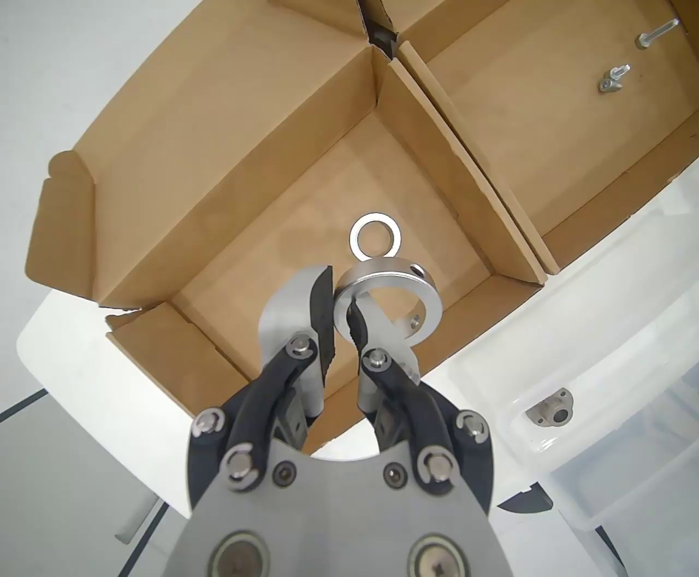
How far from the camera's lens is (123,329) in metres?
0.231

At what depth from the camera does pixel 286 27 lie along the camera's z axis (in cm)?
21.9

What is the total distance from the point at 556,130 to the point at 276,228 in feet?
0.958

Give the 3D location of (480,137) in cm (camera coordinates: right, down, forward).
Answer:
(13.4, -14.8, 24.2)

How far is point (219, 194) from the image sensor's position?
20.7 centimetres

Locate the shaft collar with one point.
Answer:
(384,289)

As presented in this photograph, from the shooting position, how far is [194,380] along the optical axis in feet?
0.829

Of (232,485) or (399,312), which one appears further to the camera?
(399,312)

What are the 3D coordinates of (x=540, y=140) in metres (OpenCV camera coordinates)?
(0.194, -0.147, 0.241)

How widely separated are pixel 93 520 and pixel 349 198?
734mm

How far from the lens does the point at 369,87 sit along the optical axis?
21.0 centimetres

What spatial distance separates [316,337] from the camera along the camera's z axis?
94 mm

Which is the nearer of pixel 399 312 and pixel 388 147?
pixel 388 147

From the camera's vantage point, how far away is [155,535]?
50.8 centimetres

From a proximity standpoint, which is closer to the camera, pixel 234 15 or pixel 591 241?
pixel 591 241

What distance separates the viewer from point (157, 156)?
9.80 inches

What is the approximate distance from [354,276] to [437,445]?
7.3 cm

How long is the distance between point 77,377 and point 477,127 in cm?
54.1
